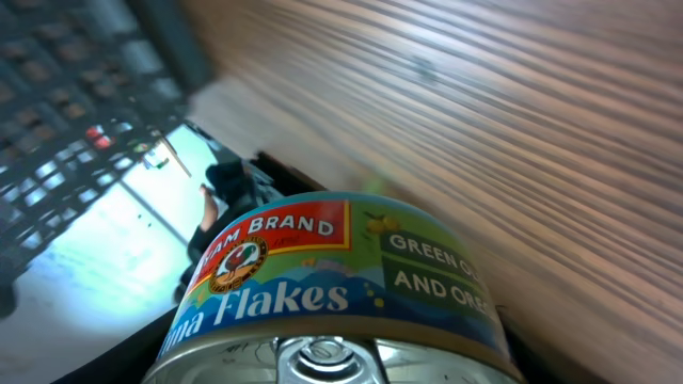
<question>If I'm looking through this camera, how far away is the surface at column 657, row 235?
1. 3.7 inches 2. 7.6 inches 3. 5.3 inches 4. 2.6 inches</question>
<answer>3. 5.3 inches</answer>
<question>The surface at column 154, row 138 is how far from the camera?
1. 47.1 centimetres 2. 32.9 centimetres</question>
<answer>2. 32.9 centimetres</answer>
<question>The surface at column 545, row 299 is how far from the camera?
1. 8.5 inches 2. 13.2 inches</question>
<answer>1. 8.5 inches</answer>
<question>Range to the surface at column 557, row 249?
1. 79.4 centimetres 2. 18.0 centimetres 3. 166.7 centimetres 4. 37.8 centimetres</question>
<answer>2. 18.0 centimetres</answer>
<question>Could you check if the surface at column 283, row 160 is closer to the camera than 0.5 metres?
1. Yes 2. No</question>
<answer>1. Yes</answer>
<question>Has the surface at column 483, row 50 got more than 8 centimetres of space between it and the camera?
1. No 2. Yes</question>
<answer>2. Yes</answer>
